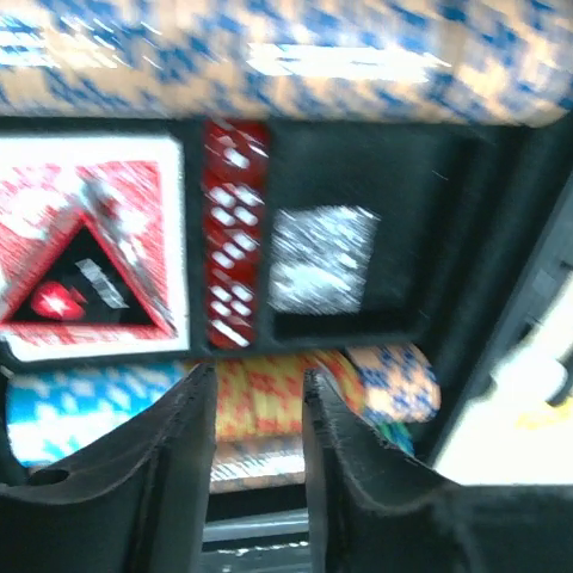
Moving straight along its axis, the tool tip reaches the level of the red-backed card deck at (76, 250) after 3 cm.
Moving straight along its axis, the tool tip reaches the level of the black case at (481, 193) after 7 cm.
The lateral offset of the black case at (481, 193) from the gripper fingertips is 8 cm right.
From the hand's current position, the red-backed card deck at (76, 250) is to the left.
